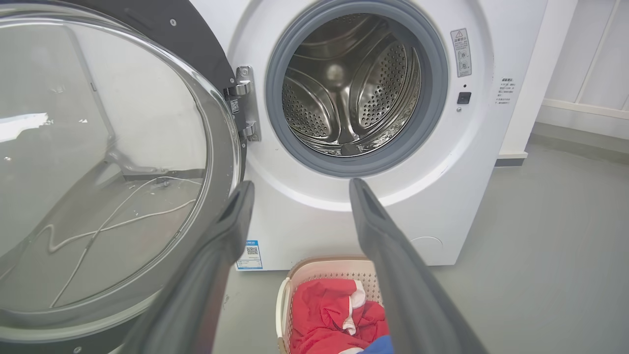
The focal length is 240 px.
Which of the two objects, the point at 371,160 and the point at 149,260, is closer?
the point at 149,260

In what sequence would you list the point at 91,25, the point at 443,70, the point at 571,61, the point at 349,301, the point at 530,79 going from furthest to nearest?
the point at 571,61 > the point at 530,79 > the point at 349,301 > the point at 443,70 > the point at 91,25

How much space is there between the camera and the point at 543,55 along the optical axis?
3.082 ft

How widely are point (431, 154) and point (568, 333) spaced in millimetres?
530

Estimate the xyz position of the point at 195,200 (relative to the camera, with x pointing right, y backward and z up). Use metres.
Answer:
(-0.175, -0.362, -0.045)

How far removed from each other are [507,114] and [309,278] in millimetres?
529

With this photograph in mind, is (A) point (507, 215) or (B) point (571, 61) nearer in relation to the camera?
(A) point (507, 215)

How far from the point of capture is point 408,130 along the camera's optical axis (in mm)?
508

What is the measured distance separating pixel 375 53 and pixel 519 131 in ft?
2.82

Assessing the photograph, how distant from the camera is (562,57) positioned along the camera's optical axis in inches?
49.26

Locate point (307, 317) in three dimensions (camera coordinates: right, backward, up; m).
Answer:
(-0.010, -0.476, -0.291)

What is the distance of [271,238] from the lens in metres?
0.61

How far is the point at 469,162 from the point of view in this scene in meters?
0.50

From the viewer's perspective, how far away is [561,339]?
0.50 metres

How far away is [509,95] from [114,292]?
2.213 ft

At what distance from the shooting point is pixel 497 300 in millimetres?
598

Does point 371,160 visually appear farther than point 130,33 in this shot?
Yes

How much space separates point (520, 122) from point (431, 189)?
0.92m

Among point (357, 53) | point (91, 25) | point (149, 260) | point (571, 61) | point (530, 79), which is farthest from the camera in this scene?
point (571, 61)

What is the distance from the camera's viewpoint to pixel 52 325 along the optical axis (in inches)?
7.24

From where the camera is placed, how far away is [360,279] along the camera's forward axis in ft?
1.86

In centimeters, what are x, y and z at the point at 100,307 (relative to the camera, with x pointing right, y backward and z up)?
(-21.6, -23.6, -13.9)

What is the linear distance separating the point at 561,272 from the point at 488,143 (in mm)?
524
